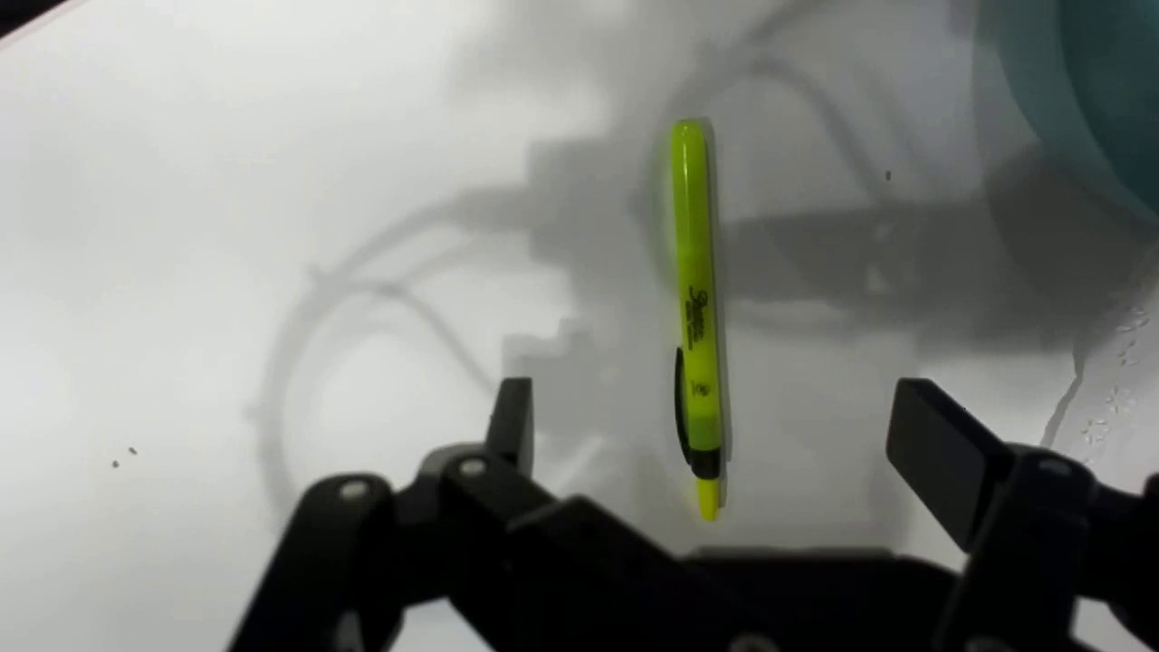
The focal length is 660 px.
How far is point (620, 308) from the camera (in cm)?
25.4
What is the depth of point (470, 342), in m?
0.257
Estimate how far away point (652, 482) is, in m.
0.276
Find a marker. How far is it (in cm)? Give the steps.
Position in the image: (698, 377)
Opposite edges: (686, 120), (702, 517)
Span in pixels = sqrt((702 - 686)**2 + (517 - 120)**2) = 397 px
Physical span ~ 15.9 cm
Depth = focal length * physical span / span in pixels = 660 * 15.9 / 397 = 26.4 cm
